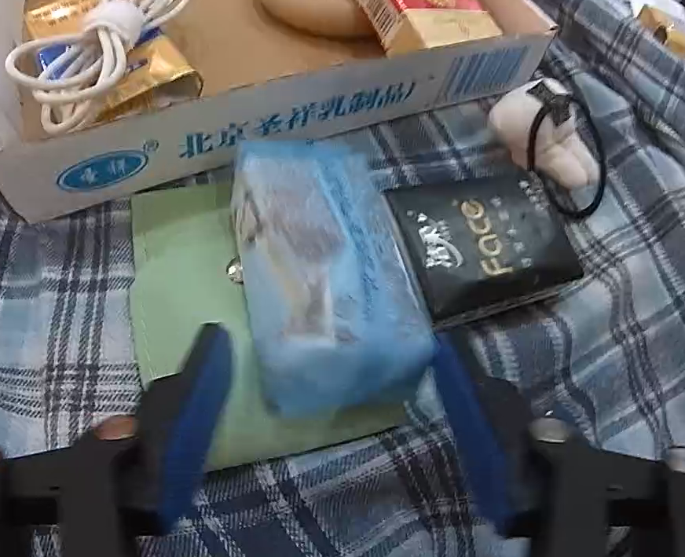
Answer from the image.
Input: Does the surface at <160, 162> appear closer to the camera than the surface at <347, 359> in this picture?
Output: No
Input: Quick one: the surface at <195, 434> nearer the lens than the surface at <175, 24>?
Output: Yes
Input: Relative to the camera, is the surface at <65, 19> nearer than the surface at <621, 4>?
Output: Yes
Input: please estimate depth for the surface at <587, 463>
Output: 0.071m
Input: what's the real distance the surface at <175, 24> to the surface at <587, 463>
Output: 0.238m
